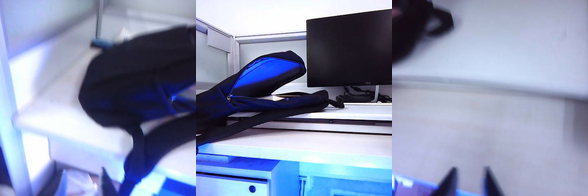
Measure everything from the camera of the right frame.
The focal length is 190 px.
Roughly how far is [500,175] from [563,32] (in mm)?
244

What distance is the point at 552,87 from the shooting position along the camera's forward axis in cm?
24.6

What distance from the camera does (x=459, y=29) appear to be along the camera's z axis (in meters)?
0.392

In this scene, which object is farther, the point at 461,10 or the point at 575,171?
the point at 461,10

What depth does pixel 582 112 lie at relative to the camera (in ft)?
0.897

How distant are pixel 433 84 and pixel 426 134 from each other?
3.88 inches

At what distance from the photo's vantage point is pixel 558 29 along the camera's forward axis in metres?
0.319

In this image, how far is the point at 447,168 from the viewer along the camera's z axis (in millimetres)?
259

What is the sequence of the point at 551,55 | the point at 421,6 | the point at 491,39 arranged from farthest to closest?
the point at 421,6, the point at 491,39, the point at 551,55

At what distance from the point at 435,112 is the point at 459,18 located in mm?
230

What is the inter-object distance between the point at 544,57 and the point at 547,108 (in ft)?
0.258

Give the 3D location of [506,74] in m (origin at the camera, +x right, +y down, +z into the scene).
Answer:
(0.024, -0.035, 0.274)

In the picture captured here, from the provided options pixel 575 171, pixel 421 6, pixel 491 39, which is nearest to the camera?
pixel 575 171

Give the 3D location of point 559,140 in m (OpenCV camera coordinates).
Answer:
(0.094, 0.058, 0.253)

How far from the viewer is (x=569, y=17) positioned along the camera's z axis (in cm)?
33.6

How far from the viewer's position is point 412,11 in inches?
15.18

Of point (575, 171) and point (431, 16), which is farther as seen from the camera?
point (431, 16)

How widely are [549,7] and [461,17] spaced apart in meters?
0.193

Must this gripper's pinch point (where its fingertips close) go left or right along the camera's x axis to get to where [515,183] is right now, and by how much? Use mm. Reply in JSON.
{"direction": "right", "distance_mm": 40}

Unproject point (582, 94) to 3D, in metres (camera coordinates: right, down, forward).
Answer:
(0.116, -0.005, 0.235)

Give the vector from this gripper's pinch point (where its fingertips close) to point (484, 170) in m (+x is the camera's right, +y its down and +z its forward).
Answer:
(0.001, 0.059, 0.151)

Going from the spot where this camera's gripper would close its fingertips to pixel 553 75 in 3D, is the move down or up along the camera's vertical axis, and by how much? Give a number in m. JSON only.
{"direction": "up", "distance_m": 0.067}

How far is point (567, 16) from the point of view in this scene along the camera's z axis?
338mm

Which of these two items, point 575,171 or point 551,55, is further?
point 551,55

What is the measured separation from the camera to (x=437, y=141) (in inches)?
11.51

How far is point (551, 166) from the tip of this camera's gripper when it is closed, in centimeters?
17.0
